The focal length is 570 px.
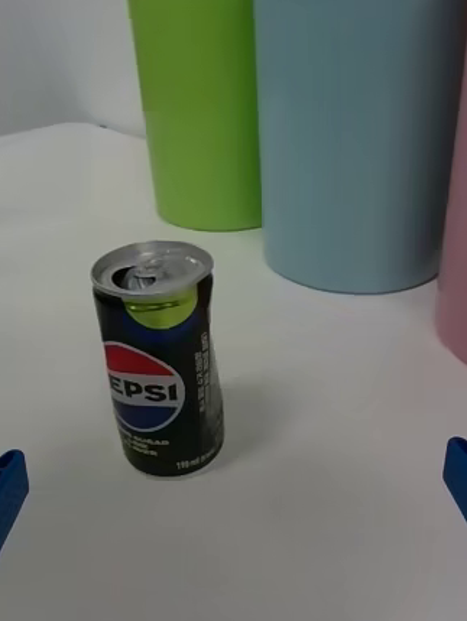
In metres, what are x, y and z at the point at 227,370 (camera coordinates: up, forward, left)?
(-0.036, 0.349, 0.003)

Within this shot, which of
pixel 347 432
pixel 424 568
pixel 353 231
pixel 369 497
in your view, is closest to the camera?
pixel 424 568

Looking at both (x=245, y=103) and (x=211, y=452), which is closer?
(x=211, y=452)

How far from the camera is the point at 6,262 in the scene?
0.50 m

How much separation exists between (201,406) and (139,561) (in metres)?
0.07

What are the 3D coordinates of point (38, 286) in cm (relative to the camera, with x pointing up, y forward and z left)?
(1.9, 45.8, 15.7)

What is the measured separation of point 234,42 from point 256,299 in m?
0.21

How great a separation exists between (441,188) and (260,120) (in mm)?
138

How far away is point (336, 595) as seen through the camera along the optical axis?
22.1 centimetres

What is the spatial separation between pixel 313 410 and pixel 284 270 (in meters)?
0.16

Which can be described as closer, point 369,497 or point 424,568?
point 424,568

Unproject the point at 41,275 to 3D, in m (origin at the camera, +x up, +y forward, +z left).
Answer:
(0.030, 0.476, 0.161)

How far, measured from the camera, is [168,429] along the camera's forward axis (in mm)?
257

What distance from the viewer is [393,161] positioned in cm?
36.7

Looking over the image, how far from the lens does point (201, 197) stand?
0.52 m

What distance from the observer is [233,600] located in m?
0.22

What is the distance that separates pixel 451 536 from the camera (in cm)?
24.1

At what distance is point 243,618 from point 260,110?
0.33 meters

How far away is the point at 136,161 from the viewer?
2.477ft

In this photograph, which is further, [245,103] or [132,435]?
[245,103]

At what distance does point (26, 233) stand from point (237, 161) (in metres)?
0.22

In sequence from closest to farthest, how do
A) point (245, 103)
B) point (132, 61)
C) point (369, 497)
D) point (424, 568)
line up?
point (424, 568) → point (369, 497) → point (245, 103) → point (132, 61)

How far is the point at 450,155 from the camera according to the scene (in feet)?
1.24
